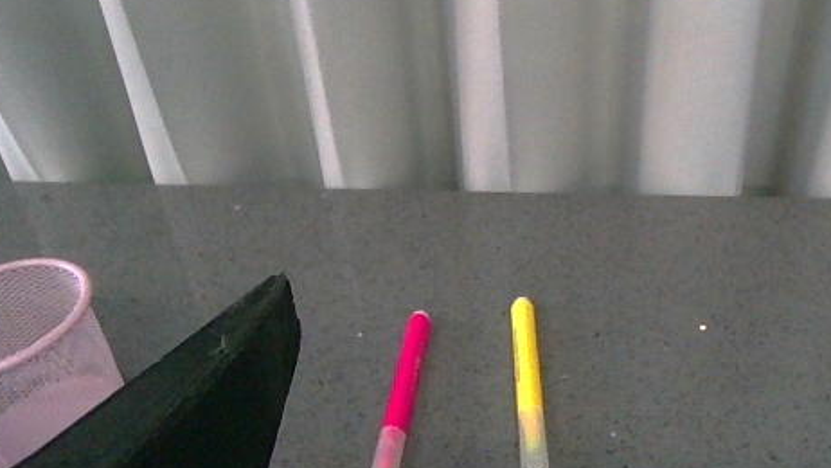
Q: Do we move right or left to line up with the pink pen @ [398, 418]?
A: left
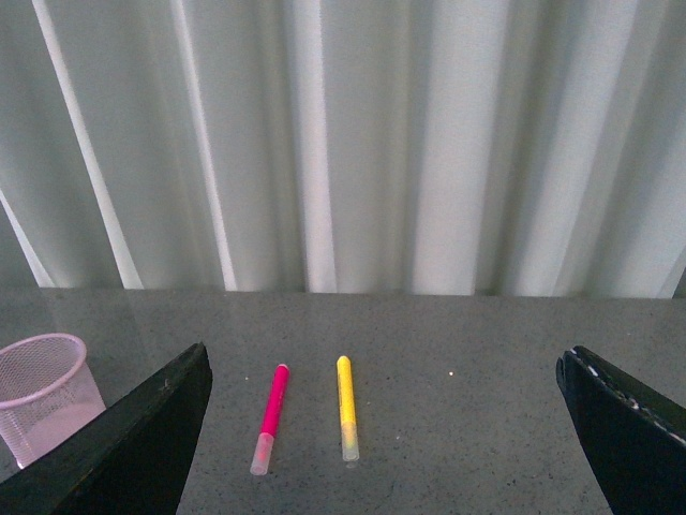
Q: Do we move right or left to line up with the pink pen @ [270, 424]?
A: left
